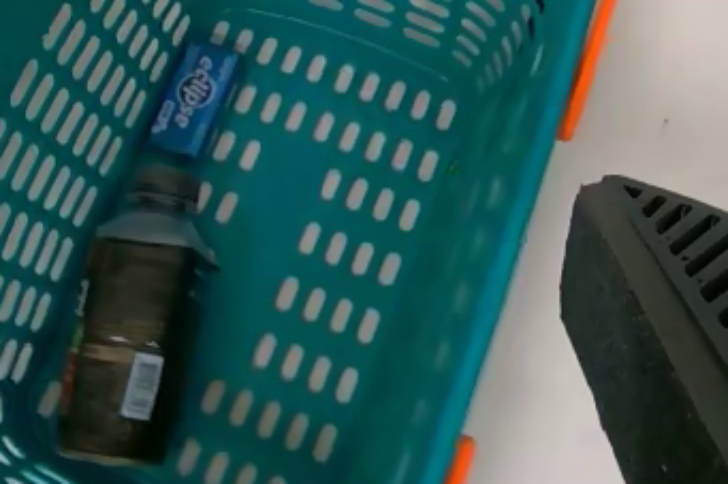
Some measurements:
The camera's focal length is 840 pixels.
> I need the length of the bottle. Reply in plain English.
Around 166 millimeters, longest side.
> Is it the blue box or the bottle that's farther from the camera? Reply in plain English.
That would be the blue box.
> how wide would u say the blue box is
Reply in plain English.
I'd estimate 36 millimeters.
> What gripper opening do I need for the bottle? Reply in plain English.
63 millimeters or so.
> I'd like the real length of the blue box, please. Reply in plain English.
Best guess, 76 millimeters.
